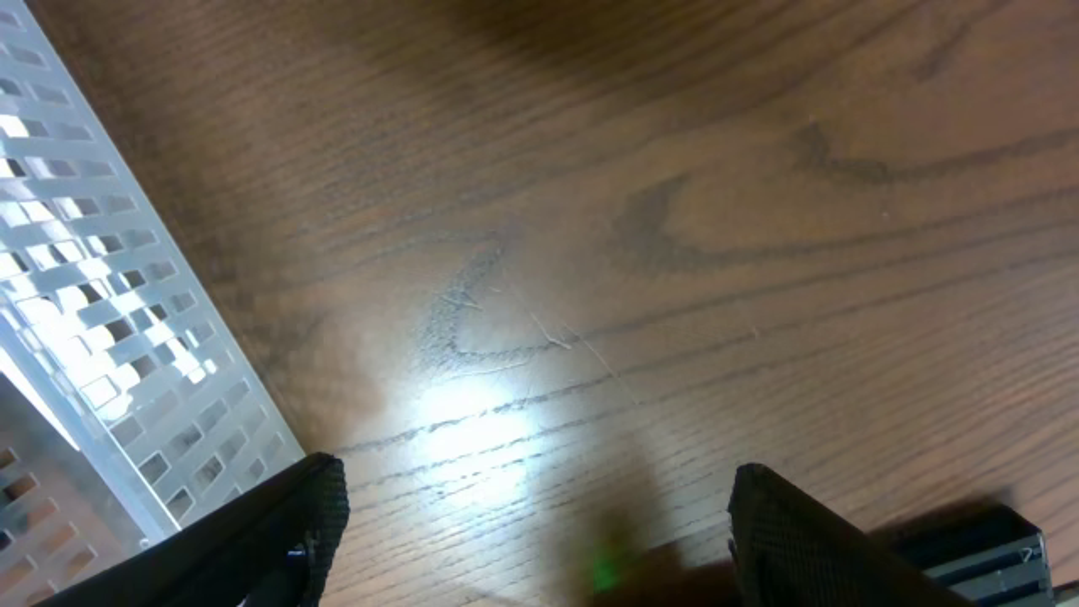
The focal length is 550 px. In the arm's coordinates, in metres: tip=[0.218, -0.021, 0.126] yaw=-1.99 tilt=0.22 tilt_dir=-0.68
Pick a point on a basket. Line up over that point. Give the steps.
Basket: pixel (118, 321)
Where the gripper would land: (517, 311)
Gap right in the image ≈ -0.128 m
Gap up in the image ≈ 0.011 m
Image right, in the arm's axes = (cos(yaw), sin(yaw)) = (cos(-1.99), sin(-1.99)) = (-0.407, -0.913)
Image up, in the arm's axes = (-sin(yaw), cos(yaw)) = (0.913, -0.407)
Move = gap right * image right + gap up * image up = -0.128 * (-0.407, -0.913) + 0.011 * (0.913, -0.407) = (0.062, 0.112) m
Goal = tip + move = (0.218, -0.021) + (0.062, 0.112) = (0.280, 0.091) m
Distance to move = sqrt(0.062^2 + 0.112^2) = 0.128 m
Lined up to begin with (within 0.02 m)? 0.128 >= 0.02, so no
